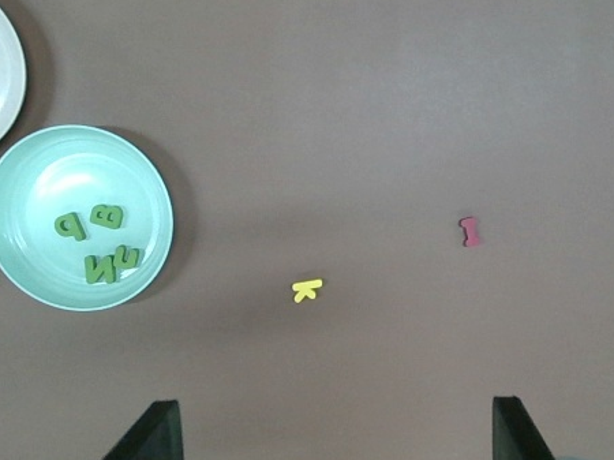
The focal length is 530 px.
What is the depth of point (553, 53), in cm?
57.6
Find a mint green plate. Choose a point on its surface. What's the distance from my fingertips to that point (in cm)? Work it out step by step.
Where the fingertips would meet: at (337, 406), depth ≈ 16.4 cm
Mint green plate: at (64, 169), depth ≈ 56.5 cm
Ahead = object depth - fingertip depth = 56.5 - 16.4 = 40.1 cm
Right of the fingertips ≈ -32.1 cm
Down from the fingertips ≈ -10.7 cm
Total distance = √(ahead² + right² + down²) = √(40.1² + (-32.1)² + (-10.7)²) = 52.5 cm
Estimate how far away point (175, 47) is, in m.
0.56
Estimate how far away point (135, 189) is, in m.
0.57
